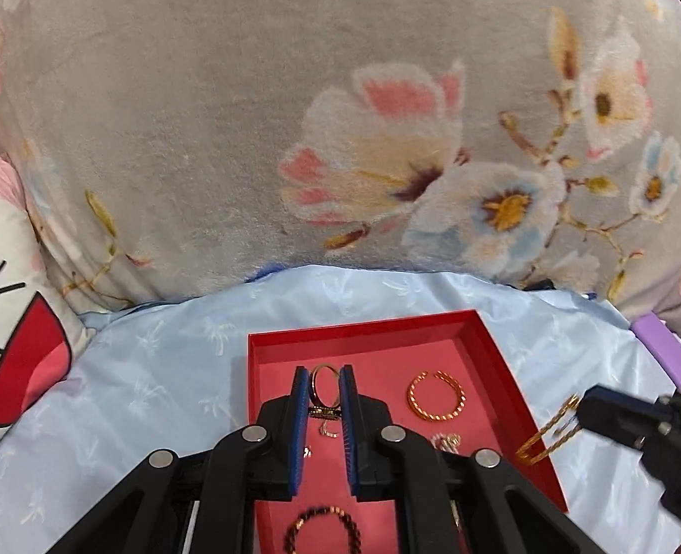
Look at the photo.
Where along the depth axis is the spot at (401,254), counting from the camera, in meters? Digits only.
0.377

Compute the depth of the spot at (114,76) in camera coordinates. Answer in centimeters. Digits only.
17.8

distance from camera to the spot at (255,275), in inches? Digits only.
15.1

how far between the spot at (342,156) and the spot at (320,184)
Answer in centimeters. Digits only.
3.8

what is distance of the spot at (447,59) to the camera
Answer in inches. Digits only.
8.1

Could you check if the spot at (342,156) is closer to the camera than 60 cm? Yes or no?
yes

